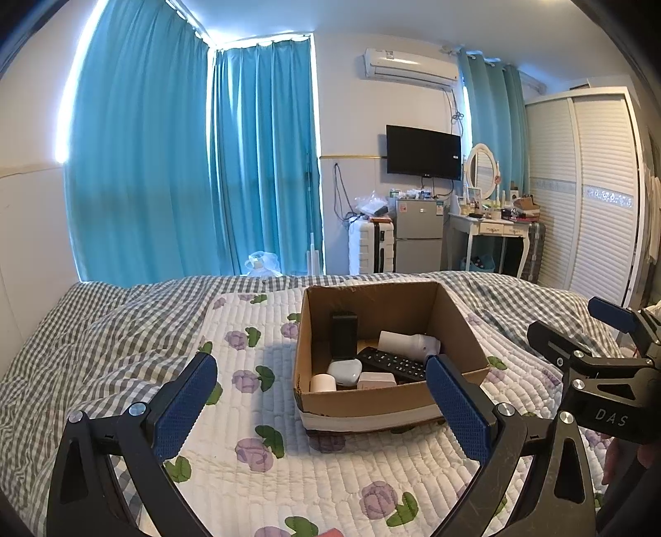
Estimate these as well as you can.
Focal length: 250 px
Depth estimate for the white rounded case at (345,368), please. [centimeters] Leave out the unit.
Answer:
34.7
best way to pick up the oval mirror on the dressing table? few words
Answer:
Hold the frame, gently
From this vantage point, how far off is the cardboard box at (372,403) (centimeters)? Leave out the unit.
Answer:
22.7
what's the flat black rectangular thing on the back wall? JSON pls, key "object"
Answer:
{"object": "TV"}
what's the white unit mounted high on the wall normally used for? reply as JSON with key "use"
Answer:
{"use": "cooling or heating the room"}
From where this photo was taken, how far away is the black remote at (393,364) (centimeters)? Leave out the unit.
Answer:
34.7
